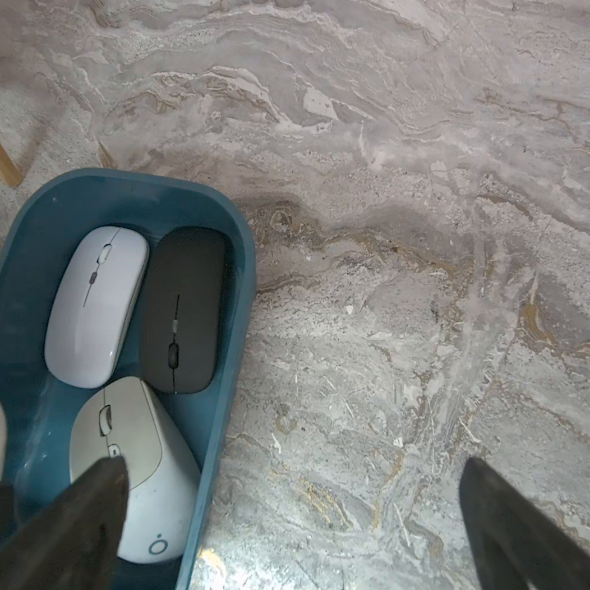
What does the white mouse @ <103, 275> measure across?
(A) 0.056 meters
(B) 0.016 meters
(C) 0.030 meters
A
What's the actual width across the dark grey mouse @ <185, 272>?
(A) 0.054 meters
(B) 0.026 meters
A
From this vantage point, how far off is the dark grey mouse @ <185, 272>?
(A) 0.262 meters
(B) 0.135 meters
A
